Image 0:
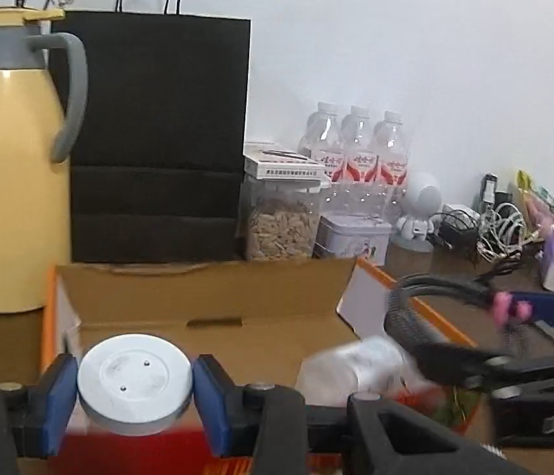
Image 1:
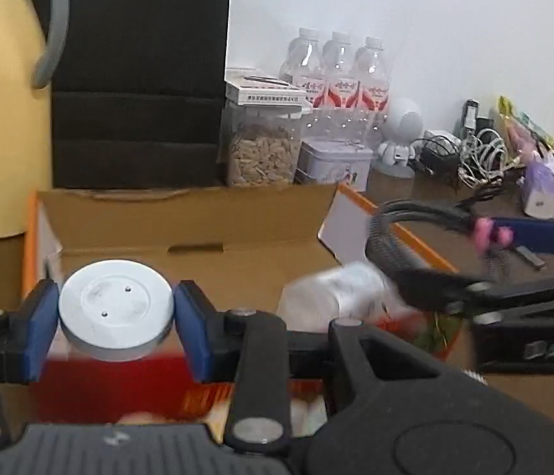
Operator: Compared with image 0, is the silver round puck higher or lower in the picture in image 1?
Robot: Higher
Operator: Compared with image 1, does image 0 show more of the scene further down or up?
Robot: Up
